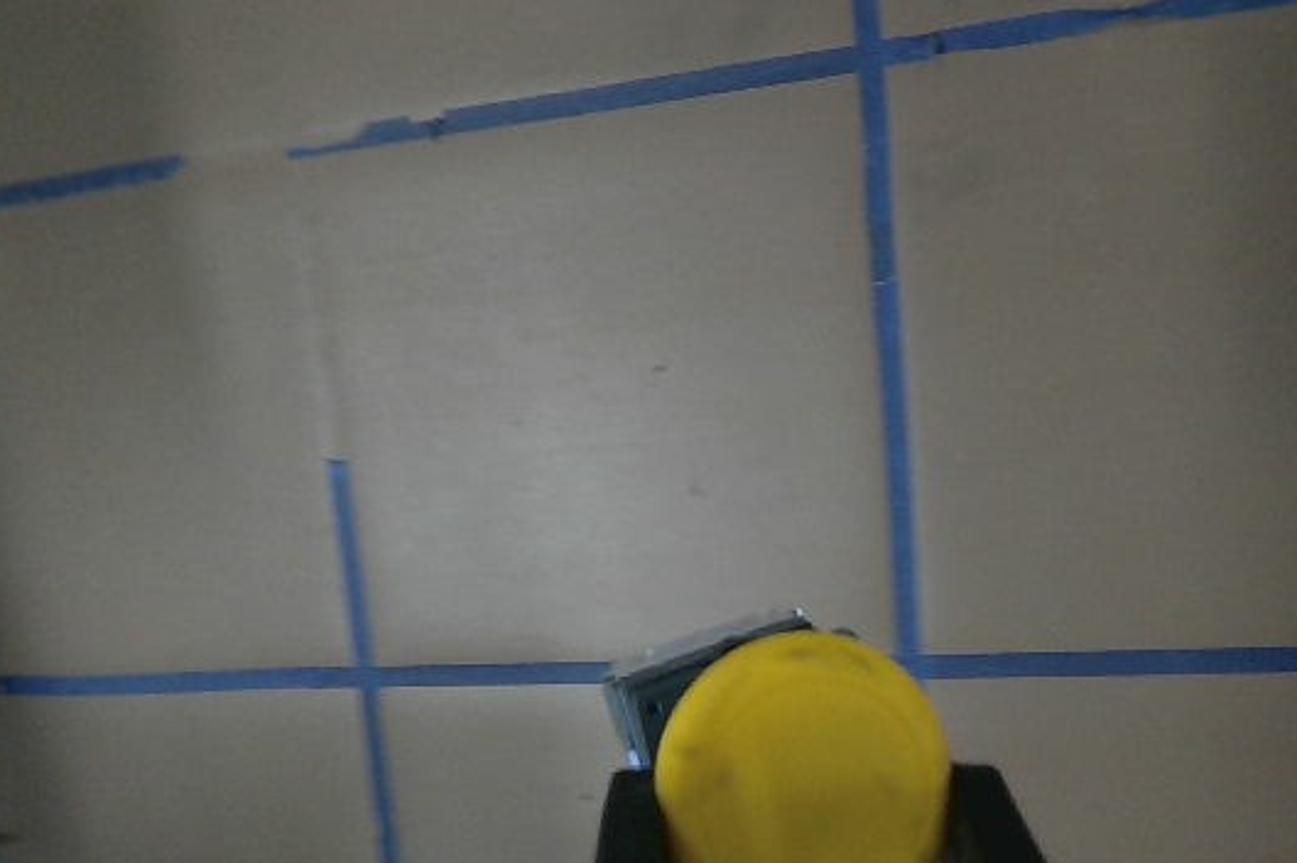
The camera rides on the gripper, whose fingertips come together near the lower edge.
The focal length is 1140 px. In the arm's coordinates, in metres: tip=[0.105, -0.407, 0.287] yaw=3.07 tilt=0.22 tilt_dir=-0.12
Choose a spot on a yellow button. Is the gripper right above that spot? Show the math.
Yellow button: pixel (802, 751)
Spot straight below the gripper: (802, 837)
Offset right in the picture ≈ 0.003 m
Offset up in the picture ≈ 0.017 m
Picture right, in the arm's axes = (cos(yaw), sin(yaw)) = (cos(3.07), sin(3.07)) = (-0.997, 0.072)
Picture up, in the arm's axes = (-sin(yaw), cos(yaw)) = (-0.072, -0.997)
Move = offset right * picture right + offset up * picture up = 0.003 * (-0.997, 0.072) + 0.017 * (-0.072, -0.997) = (-0.004, -0.017) m
Target = tip + move = (0.105, -0.407) + (-0.004, -0.017) = (0.101, -0.424) m
Length of the move = sqrt((-0.004)^2 + (-0.017)^2) = 0.017 m
Lined up (within 0.02 m)? 0.017 < 0.02, so yes
